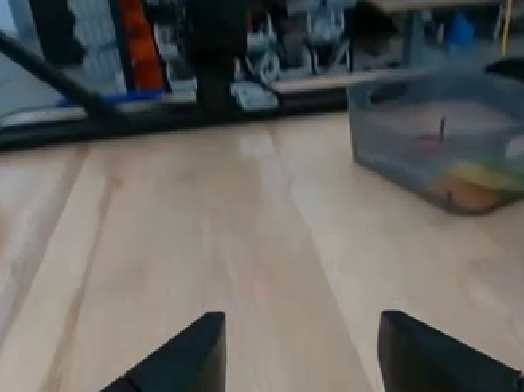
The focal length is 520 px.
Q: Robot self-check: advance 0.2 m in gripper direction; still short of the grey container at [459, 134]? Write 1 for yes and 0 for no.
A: 1
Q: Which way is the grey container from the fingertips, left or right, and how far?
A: With respect to the gripper tips, the lateral displacement of the grey container is 0.158 m right.
